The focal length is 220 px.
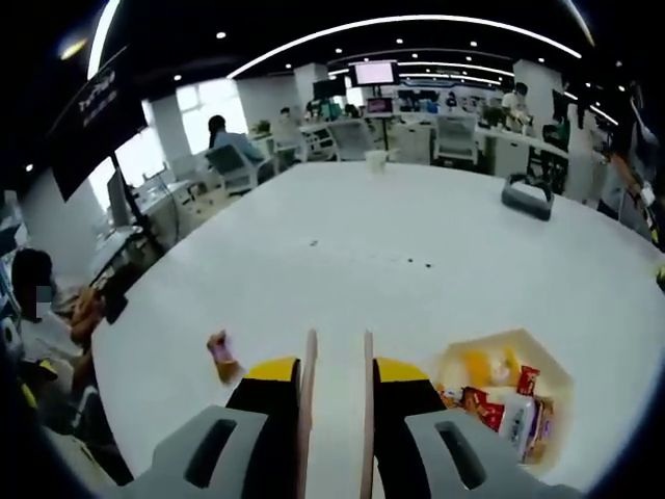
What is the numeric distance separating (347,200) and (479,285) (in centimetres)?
42.1

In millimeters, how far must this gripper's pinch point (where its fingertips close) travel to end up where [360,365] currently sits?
143

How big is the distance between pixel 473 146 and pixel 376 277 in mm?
2449

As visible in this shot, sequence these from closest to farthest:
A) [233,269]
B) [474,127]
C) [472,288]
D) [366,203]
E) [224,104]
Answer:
[472,288], [233,269], [366,203], [474,127], [224,104]

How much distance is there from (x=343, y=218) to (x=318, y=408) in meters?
0.417

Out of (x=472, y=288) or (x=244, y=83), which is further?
(x=244, y=83)

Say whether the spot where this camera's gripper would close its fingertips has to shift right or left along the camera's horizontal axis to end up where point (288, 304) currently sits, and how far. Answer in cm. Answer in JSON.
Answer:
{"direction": "left", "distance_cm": 8.7}

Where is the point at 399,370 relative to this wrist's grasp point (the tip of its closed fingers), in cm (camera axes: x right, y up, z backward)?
(1.8, 0.3, 3.8)

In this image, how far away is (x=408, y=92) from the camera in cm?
455.1

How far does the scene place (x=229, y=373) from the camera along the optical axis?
9.67 inches

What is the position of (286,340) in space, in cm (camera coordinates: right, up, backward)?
(-6.9, -11.7, -29.1)

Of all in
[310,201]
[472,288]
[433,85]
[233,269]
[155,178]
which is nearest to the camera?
[472,288]

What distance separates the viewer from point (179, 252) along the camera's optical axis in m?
0.563

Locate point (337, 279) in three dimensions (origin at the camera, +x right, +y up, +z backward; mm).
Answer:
(3, -36, -373)

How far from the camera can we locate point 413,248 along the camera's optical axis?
1.316 ft

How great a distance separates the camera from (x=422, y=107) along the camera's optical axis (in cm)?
469.8

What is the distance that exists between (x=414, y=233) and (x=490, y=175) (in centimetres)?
240.8

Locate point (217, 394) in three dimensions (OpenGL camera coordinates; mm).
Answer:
(-161, -187, -227)

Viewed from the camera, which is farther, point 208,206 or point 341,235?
point 208,206

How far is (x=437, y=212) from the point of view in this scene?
0.491 meters

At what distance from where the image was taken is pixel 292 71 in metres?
4.653

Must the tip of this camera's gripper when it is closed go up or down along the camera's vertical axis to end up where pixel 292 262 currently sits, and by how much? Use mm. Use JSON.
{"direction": "up", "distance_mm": 46}

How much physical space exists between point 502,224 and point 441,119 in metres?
2.184

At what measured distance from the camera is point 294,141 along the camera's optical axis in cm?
294.7

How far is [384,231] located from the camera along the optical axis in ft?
1.512

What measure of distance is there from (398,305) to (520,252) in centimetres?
30.1

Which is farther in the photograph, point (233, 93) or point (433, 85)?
point (433, 85)
